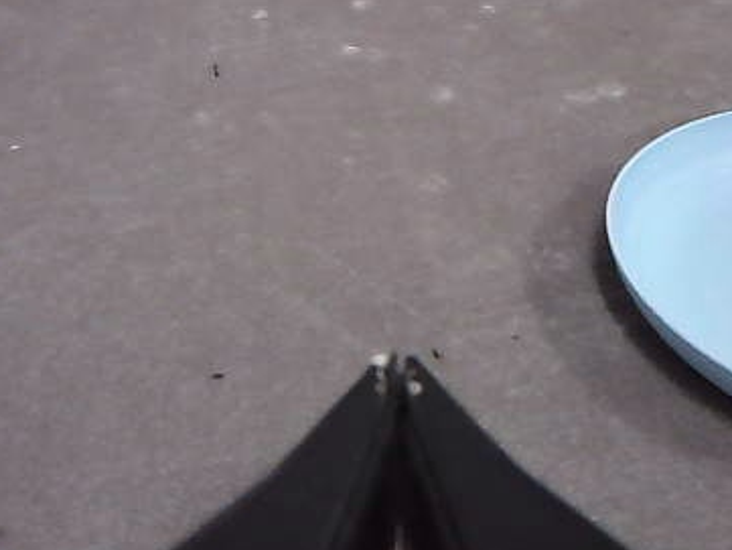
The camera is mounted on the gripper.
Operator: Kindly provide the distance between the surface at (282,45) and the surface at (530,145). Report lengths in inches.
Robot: 7.1 inches
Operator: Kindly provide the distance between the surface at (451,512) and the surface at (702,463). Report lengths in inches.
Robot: 8.1 inches
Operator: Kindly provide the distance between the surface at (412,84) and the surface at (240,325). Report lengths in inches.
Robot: 8.1 inches
